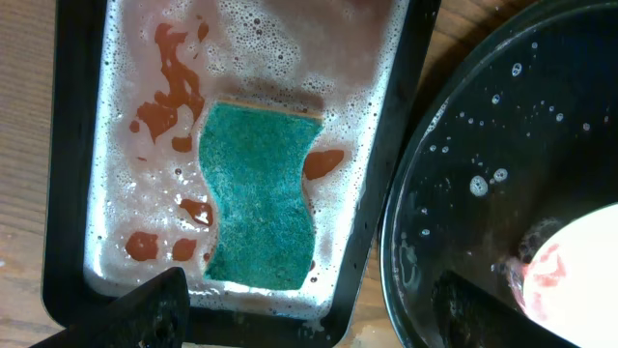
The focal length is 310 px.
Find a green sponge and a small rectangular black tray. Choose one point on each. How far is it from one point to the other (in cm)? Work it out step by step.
Green sponge: pixel (256, 140), depth: about 18.9 cm
Small rectangular black tray: pixel (71, 301), depth: about 20.3 cm
Offset across the image: about 16.1 cm
Depth offset = 20.3 - 18.9 = 1.4 cm
Straight-line distance = sqrt(offset across the image^2 + depth offset^2) = sqrt(16.1^2 + 1.4^2) = 16.2 cm
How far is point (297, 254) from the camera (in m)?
0.210
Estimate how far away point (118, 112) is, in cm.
19.3
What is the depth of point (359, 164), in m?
0.220
